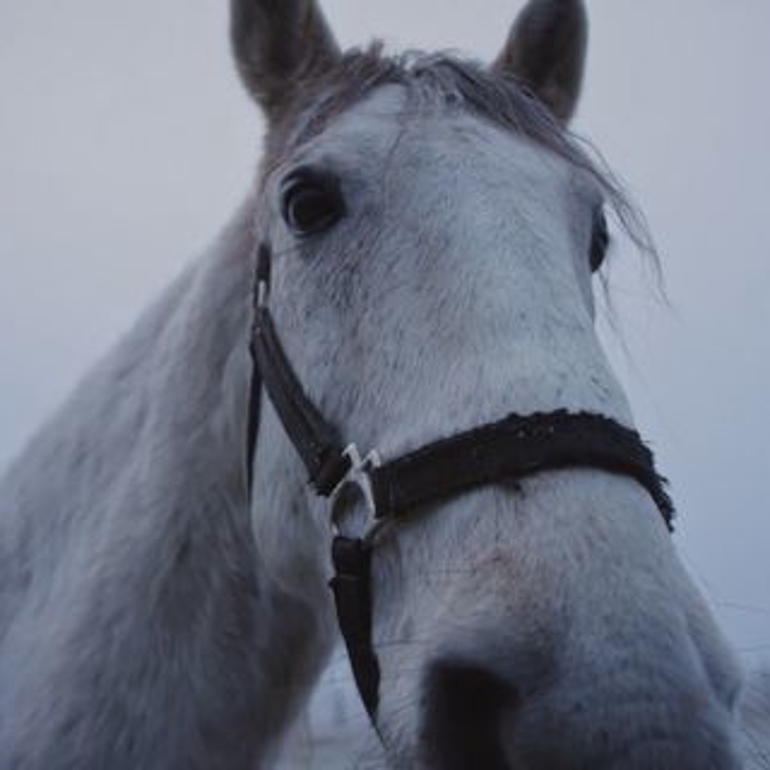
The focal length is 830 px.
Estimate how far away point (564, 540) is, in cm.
43.4
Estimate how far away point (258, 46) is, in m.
0.865
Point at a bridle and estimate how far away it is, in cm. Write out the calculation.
Position in the image: (417, 470)
Opposite edges: (249, 455), (662, 489)
Apparent span = √((662 - 249)² + (489 - 455)²) = 414 px
Actual span ≈ 25.4 cm
Depth = focal length · actual span / apparent span = 830 · 25.4 / 414 = 50.9 cm
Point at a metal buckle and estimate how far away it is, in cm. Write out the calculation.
Position in the image: (357, 487)
Opposite edges: (345, 535), (357, 446)
Apparent span = √((357 - 345)² + (535 - 446)²) = 90 px
Actual span ≈ 6.2 cm
Depth = focal length · actual span / apparent span = 830 · 6.2 / 90 = 57.2 cm
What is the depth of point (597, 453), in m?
0.474
